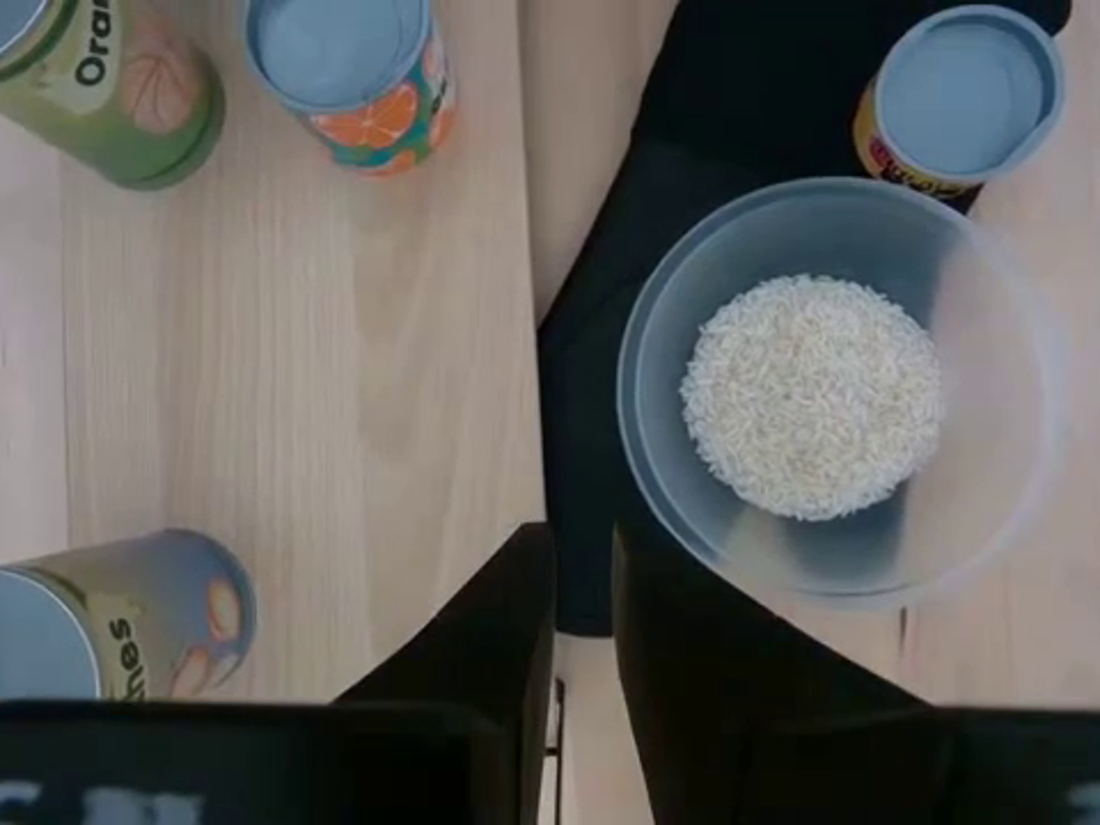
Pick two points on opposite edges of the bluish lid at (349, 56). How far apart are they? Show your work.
Physical size ≈ 5.8 cm
Edge pixels: (250, 56), (418, 56)
Size in the image = 418 - 250 = 168 px
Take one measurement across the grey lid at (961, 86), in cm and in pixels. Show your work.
Physical size ≈ 6.3 cm
Edge pixels: (893, 53), (1049, 130)
Size in the image = sqrt((1049 - 893)^2 + (130 - 53)^2) = 174 px
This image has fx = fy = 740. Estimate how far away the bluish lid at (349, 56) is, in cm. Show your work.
Depth = focal length * physical size / size in the image = 740 * 5.8 / 168 = 25.5 cm
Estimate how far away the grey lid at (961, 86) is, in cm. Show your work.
Depth = focal length * physical size / size in the image = 740 * 6.3 / 174 = 26.8 cm
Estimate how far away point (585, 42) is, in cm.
34.0
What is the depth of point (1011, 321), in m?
0.269
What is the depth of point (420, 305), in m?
0.297
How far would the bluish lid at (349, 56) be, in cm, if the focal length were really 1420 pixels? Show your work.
Depth = focal length * physical size / size in the image = 1420 * 5.8 / 168 = 49.0 cm
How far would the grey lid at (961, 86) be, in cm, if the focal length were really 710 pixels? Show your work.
Depth = focal length * physical size / size in the image = 710 * 6.3 / 174 = 25.7 cm
